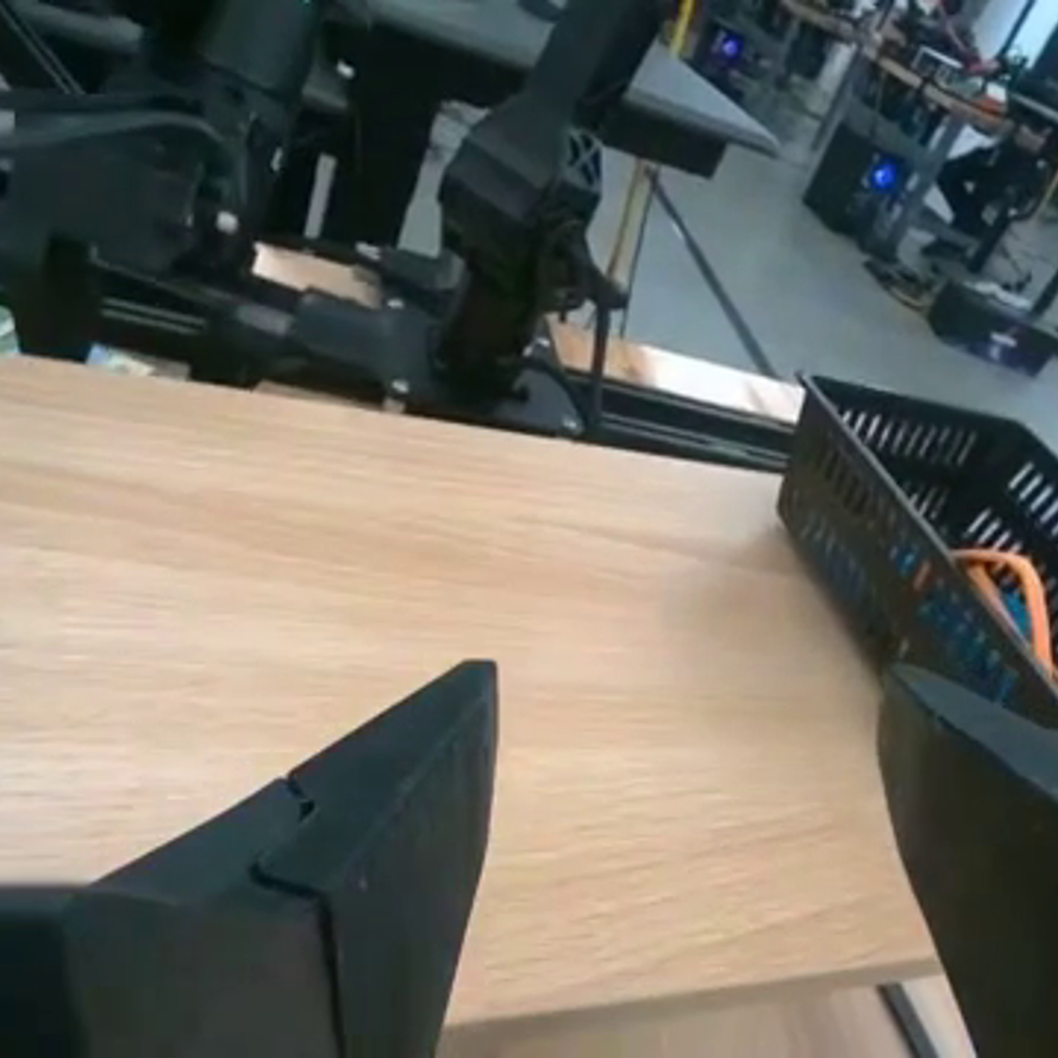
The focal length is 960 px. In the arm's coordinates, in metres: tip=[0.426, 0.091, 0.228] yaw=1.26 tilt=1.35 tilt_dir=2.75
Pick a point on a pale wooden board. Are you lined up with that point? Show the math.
Pale wooden board: at (74, 586)
Going straight down, the gripper lands: below the picture
Error right in the picture: about -0.105 m
Error up in the picture: about 0.088 m
Picture right, in the arm's axes = (cos(yaw), sin(yaw)) = (cos(1.26), sin(1.26)) = (0.306, 0.952)
Picture up, in the arm's axes = (-sin(yaw), cos(yaw)) = (-0.952, 0.306)
Move = error right * picture right + error up * picture up = -0.105 * (0.306, 0.952) + 0.088 * (-0.952, 0.306) = (-0.116, -0.073) m
Goal = tip + move = (0.426, 0.091) + (-0.116, -0.073) = (0.310, 0.018) m
Length of the move = sqrt((-0.116)^2 + (-0.073)^2) = 0.137 m
Lined up (within 0.02 m)? 0.137 >= 0.02, so no
